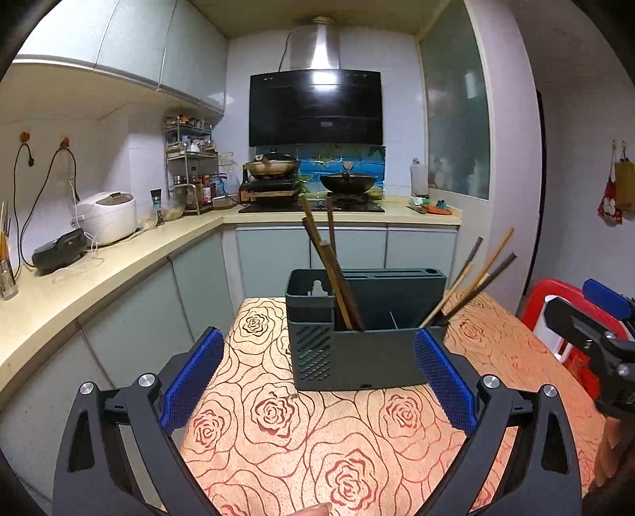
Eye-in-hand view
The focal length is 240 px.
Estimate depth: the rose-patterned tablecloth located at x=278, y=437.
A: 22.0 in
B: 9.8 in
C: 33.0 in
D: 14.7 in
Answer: B
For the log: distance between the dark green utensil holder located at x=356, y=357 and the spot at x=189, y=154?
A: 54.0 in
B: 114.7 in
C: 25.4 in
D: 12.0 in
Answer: A
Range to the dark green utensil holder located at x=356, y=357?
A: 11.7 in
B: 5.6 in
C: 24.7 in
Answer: A
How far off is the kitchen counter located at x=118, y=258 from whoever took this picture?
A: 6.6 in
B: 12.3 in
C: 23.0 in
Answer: C
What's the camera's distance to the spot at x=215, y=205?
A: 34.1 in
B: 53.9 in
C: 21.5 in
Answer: B
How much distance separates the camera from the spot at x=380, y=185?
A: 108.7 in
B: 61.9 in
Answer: B
